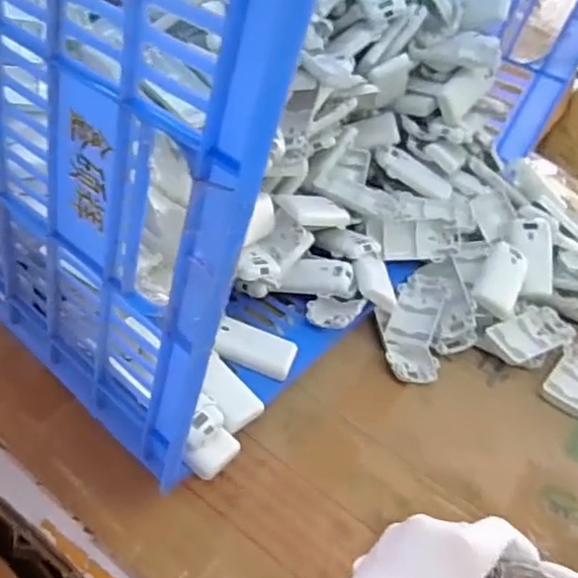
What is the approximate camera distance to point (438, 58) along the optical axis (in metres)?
0.770

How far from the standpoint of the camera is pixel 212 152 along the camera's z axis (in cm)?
31.2

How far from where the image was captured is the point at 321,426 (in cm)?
58.3

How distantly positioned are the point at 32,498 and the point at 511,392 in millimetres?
467

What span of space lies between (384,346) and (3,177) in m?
0.408

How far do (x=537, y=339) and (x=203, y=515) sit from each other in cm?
39.8

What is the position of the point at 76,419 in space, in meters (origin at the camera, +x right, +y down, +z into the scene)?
(-0.189, 0.116, 0.523)

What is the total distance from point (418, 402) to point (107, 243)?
1.183 ft

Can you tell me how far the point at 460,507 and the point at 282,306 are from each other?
0.236 metres

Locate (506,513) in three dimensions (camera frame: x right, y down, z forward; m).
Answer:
(0.171, 0.189, 0.576)

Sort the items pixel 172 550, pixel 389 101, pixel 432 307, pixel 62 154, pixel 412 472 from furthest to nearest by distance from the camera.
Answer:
1. pixel 389 101
2. pixel 432 307
3. pixel 412 472
4. pixel 172 550
5. pixel 62 154

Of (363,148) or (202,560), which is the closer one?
(202,560)

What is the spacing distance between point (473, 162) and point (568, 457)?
13.74 inches

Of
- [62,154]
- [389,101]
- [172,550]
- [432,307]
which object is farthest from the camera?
[389,101]

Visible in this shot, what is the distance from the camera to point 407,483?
22.77 inches

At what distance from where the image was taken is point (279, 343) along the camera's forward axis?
1.945 ft

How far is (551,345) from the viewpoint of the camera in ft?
2.336

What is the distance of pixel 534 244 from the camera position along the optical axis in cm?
75.6

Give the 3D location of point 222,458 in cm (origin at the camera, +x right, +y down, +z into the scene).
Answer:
(-5.8, 13.7, 50.3)

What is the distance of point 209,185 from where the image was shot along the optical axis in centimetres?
33.1

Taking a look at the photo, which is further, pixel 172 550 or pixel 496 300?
pixel 496 300

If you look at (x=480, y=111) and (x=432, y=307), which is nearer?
(x=432, y=307)

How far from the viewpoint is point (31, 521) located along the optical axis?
465mm
